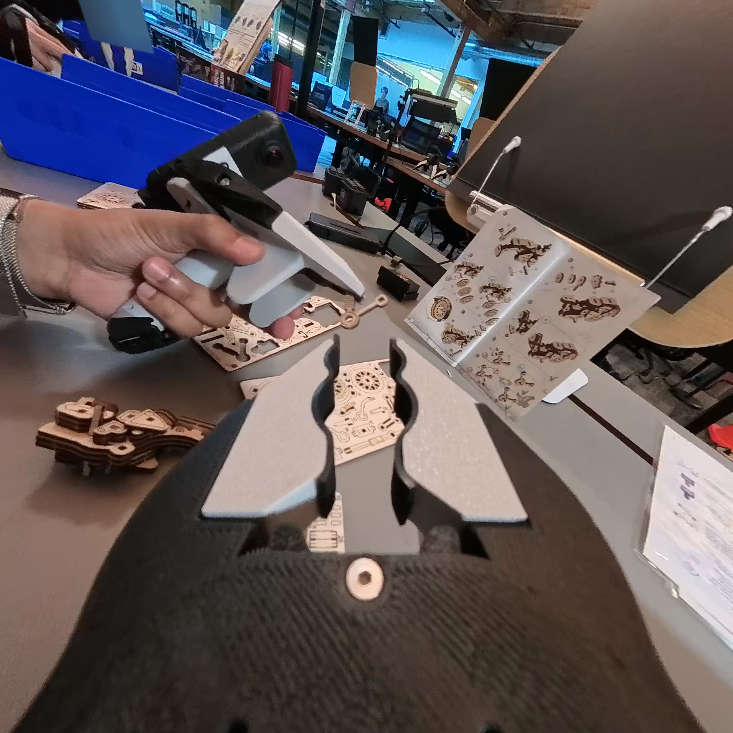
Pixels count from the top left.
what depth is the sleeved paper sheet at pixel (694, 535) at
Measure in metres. 0.278
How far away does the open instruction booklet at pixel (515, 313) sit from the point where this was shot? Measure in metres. 0.324
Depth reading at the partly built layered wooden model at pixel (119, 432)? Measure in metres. 0.153
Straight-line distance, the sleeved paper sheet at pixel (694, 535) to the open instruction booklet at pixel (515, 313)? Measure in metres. 0.255
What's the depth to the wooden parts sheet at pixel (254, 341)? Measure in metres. 0.277
